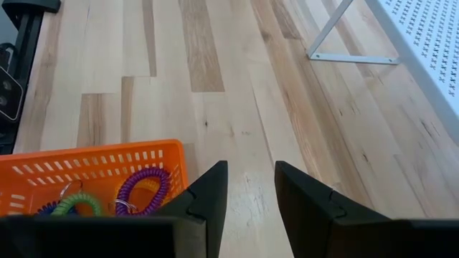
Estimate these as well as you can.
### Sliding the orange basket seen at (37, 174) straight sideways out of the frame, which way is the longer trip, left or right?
Right

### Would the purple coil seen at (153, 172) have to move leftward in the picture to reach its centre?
No

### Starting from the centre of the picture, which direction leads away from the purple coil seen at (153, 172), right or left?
Right

